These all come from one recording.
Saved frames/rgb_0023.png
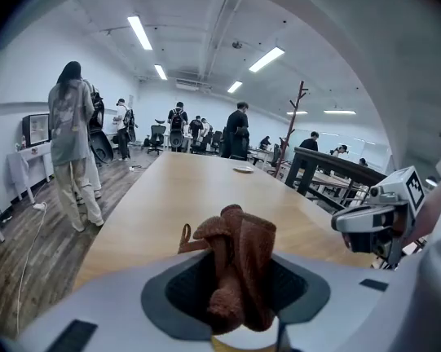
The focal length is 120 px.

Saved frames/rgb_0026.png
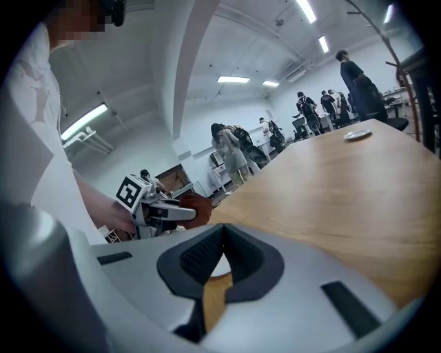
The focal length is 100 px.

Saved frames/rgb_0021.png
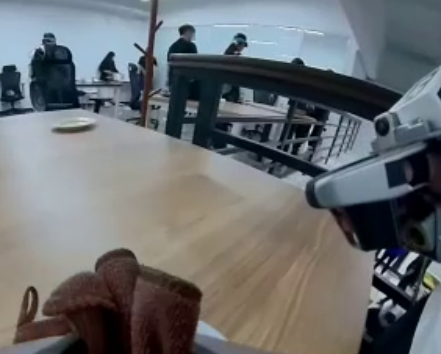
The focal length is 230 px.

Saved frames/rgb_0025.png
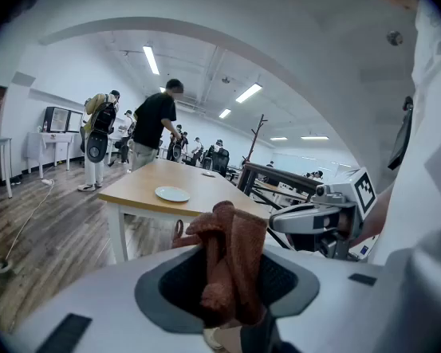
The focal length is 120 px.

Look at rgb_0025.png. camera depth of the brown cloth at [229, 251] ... 0.08 m
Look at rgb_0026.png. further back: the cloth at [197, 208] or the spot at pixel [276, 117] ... the spot at pixel [276, 117]
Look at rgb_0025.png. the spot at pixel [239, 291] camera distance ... 0.06 m
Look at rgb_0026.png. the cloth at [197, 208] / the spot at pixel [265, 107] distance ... 5.54 m
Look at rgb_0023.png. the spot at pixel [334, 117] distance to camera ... 3.14 m
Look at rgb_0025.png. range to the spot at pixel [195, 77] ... 3.21 m
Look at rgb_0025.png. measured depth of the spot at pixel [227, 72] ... 2.79 m
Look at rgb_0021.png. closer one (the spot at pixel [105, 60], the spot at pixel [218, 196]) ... the spot at pixel [218, 196]
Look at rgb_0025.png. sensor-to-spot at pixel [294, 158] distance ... 4.55 m
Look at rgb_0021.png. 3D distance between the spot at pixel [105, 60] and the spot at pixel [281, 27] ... 3.24 m
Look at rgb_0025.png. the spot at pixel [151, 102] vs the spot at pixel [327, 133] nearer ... the spot at pixel [151, 102]
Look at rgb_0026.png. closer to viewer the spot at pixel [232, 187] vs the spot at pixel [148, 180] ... the spot at pixel [148, 180]
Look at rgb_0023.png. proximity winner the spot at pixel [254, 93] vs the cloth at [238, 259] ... the cloth at [238, 259]
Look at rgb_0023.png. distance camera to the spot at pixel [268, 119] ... 4.78 m
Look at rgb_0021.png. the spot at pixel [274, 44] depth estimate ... 4.31 m
